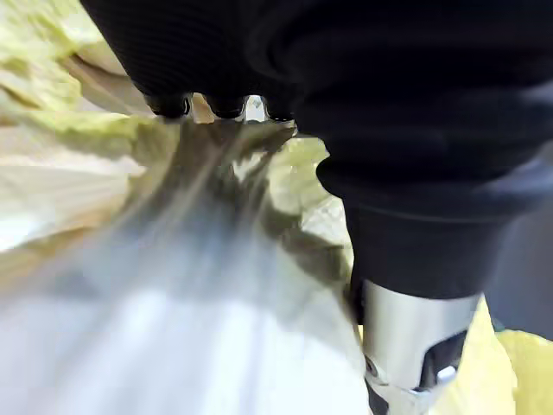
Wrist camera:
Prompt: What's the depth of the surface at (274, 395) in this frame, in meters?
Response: Roughly 0.079 m.

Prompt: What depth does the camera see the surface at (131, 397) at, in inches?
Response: About 2.8 in.

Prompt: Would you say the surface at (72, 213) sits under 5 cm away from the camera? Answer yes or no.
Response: no

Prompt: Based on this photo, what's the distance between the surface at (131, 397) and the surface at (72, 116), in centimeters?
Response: Close to 12.2 cm.

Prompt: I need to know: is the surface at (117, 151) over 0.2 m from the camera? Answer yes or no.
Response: no

